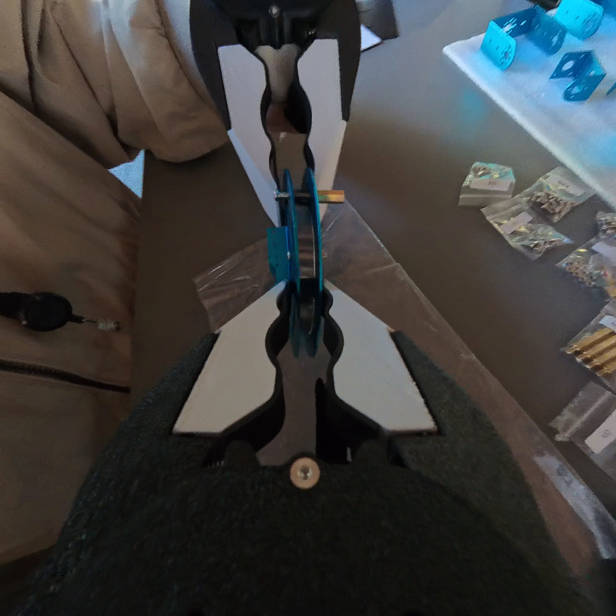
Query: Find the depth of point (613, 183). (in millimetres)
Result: 228 mm
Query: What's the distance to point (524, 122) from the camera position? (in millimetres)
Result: 273 mm
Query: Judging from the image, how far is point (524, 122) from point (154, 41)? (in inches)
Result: 14.7 in
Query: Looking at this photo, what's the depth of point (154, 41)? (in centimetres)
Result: 23.6 cm
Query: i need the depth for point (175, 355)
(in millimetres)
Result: 230 mm
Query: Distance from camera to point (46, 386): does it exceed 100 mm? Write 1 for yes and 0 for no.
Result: 1
